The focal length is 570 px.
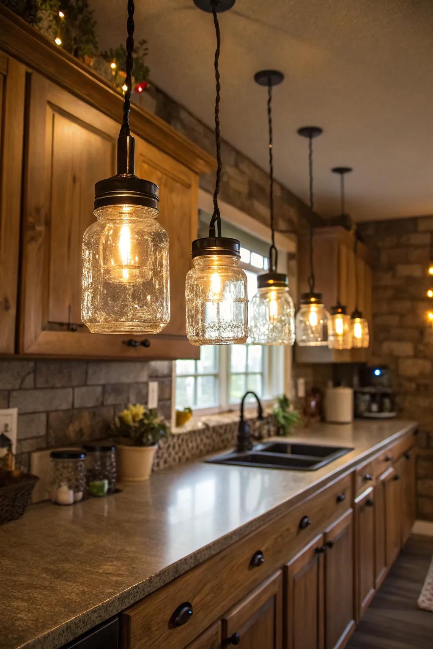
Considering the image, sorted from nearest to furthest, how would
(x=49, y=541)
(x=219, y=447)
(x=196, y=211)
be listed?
(x=49, y=541) < (x=196, y=211) < (x=219, y=447)

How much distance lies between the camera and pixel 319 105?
9.82 ft

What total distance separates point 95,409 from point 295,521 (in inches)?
35.5

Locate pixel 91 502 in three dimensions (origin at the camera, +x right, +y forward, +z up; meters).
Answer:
(-0.43, 1.96, -0.61)

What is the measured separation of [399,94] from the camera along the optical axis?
9.33 feet

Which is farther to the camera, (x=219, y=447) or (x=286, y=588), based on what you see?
(x=219, y=447)

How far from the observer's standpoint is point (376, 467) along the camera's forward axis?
356 centimetres

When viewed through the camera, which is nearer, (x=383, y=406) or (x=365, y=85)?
(x=365, y=85)

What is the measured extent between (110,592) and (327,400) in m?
3.80

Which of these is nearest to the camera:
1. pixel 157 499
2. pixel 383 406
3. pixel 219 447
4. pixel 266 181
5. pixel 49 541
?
pixel 49 541

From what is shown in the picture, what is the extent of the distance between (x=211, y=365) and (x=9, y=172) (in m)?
2.23

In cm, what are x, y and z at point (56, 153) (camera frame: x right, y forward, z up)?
(-47, 168, 50)

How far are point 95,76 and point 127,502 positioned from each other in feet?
4.57

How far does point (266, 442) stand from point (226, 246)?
2.48 metres

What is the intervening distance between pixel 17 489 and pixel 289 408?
2633mm

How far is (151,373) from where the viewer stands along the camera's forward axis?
273cm

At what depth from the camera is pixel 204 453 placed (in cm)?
312

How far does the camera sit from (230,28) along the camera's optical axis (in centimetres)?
230

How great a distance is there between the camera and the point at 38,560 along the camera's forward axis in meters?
1.38

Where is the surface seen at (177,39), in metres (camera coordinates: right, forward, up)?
(-0.16, 2.39, 1.19)

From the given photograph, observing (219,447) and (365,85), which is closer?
(365,85)

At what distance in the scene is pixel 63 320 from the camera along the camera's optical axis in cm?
167

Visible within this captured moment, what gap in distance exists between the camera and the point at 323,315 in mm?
2541
